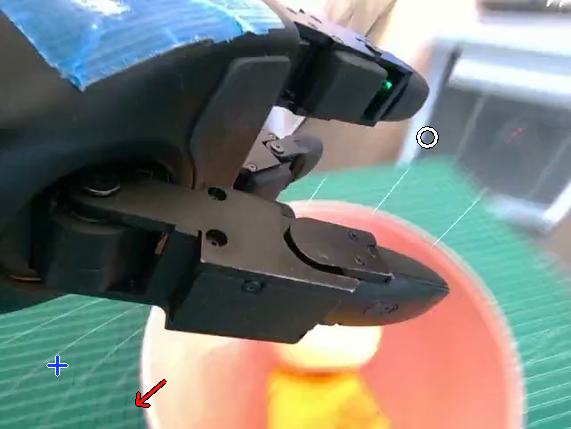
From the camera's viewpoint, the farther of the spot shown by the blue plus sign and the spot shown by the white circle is the spot shown by the white circle.
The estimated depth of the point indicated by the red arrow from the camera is 24.9 centimeters.
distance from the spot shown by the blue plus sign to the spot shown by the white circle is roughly 115.6 centimeters
